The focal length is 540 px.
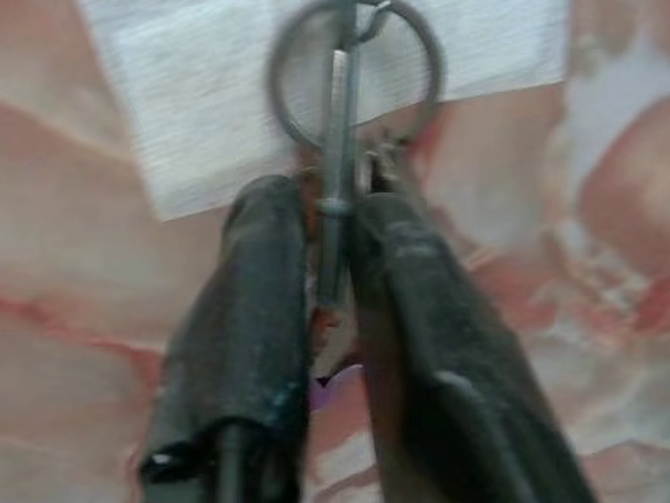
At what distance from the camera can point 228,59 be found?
0.097m

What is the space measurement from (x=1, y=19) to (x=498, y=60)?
0.096 m

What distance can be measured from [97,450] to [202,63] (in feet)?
0.337

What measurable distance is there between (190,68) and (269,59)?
0.015 m

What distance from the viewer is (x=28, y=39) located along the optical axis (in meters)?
0.087

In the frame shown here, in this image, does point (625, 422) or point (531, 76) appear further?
point (625, 422)

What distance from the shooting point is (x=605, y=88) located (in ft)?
0.425

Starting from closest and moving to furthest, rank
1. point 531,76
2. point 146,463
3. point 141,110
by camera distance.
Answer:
point 146,463 → point 141,110 → point 531,76

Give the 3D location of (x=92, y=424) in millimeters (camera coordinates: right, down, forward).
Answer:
(-62, 44, 131)

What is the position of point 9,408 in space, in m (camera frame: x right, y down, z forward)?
(-0.077, 0.037, 0.122)

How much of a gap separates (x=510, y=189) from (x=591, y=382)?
9.0 centimetres

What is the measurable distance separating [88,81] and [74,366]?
0.067m

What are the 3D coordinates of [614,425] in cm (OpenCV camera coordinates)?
(10.2, 6.3, 20.3)

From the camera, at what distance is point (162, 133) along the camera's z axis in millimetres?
101

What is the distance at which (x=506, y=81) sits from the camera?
11.9 centimetres

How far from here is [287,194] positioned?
101 mm

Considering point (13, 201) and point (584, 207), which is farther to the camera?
point (584, 207)

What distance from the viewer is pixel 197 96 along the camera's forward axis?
0.326ft

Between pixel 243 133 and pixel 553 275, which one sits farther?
pixel 553 275

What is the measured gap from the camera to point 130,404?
133mm

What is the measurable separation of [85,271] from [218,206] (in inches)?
1.26

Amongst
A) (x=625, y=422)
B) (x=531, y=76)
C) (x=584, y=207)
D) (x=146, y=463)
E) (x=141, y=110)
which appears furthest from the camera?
(x=625, y=422)

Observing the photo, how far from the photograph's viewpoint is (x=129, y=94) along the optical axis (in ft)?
0.315
